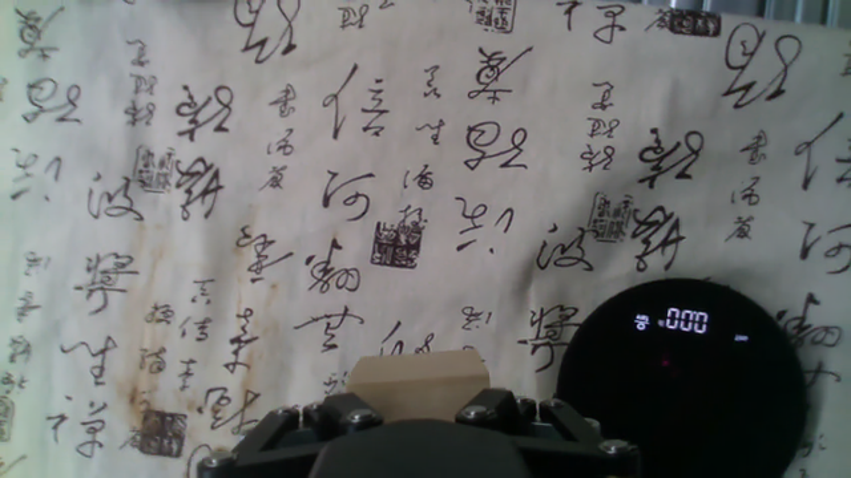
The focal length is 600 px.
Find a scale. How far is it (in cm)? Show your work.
Location: (678, 379)
Endpoints: (559, 378), (803, 378)
Apparent size = 803 - 559 = 244 px
Actual size ≈ 14.3 cm
Distance from the camera = focal length × actual size / apparent size = 600 × 14.3 / 244 = 35.2 cm
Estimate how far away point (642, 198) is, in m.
0.38
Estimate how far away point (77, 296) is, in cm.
41.2
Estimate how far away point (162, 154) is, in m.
0.41
